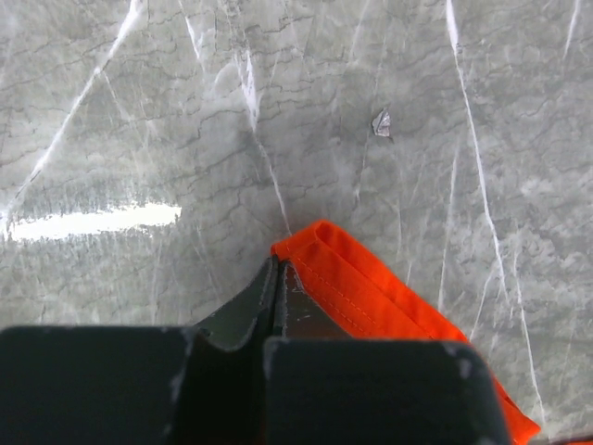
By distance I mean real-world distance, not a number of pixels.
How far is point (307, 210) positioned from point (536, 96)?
0.430 ft

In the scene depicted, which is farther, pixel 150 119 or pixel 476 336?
pixel 476 336

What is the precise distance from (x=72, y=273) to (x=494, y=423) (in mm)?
148

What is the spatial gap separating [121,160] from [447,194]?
0.470 feet

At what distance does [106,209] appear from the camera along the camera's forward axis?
13.9 centimetres

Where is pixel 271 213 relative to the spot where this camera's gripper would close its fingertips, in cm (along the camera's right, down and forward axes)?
(-0.4, -2.2, 0.4)

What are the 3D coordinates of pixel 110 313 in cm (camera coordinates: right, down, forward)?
(-7.3, 3.5, 14.2)

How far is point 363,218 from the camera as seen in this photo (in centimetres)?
16.3

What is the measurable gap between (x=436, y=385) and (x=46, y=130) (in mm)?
152

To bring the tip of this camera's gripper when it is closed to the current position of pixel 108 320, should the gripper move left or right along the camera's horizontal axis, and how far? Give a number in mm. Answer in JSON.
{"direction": "left", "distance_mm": 68}

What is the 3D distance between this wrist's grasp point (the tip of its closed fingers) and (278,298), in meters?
0.044

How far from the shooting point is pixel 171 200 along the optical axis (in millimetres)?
144

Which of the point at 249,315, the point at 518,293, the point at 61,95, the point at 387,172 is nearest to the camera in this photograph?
the point at 249,315

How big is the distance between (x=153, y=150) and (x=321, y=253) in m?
0.080

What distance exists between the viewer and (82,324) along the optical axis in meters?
0.140

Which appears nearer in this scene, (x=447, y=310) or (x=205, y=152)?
(x=205, y=152)

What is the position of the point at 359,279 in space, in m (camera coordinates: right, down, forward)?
(0.028, 0.024, 0.159)

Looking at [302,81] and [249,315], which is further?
[302,81]

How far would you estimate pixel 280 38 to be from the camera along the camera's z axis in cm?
14.8

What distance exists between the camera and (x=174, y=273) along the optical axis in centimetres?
14.6

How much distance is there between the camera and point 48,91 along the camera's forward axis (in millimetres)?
131

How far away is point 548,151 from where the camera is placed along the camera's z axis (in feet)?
0.603

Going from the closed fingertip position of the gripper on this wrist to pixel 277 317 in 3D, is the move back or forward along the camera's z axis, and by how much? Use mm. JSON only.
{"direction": "back", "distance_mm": 60}

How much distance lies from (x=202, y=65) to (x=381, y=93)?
77mm

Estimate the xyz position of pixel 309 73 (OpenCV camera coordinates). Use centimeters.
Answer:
(0.6, -6.4, 15.2)

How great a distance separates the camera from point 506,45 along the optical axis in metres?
0.173

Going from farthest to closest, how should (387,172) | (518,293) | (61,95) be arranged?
(518,293), (387,172), (61,95)
